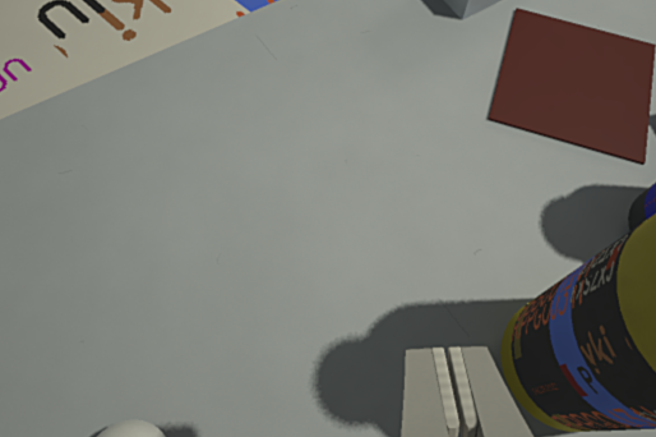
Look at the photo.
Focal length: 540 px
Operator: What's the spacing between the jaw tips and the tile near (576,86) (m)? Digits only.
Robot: 0.234
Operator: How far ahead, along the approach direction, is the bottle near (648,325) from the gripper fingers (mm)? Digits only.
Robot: 24
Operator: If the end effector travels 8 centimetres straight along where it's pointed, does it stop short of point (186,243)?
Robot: yes
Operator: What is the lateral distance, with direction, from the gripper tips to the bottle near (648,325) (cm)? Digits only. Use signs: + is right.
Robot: 5.2
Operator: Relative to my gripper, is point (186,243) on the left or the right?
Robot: left
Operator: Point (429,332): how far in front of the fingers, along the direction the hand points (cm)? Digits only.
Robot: 9.8
